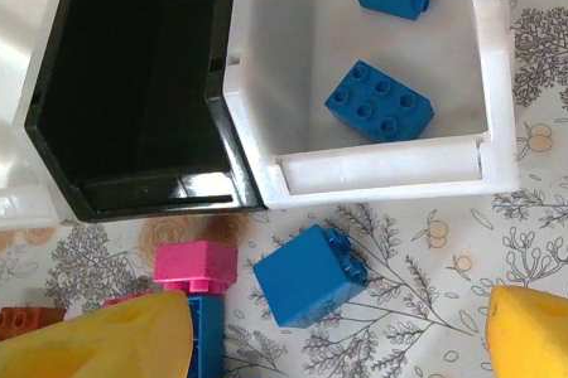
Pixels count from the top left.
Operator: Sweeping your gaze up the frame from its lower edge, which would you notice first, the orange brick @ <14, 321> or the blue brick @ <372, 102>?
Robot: the orange brick
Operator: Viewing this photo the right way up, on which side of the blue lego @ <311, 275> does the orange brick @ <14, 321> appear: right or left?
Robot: left
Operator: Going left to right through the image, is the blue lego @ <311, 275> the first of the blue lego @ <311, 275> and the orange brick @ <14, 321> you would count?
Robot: no
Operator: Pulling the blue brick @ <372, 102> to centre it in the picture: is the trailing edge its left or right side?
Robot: right
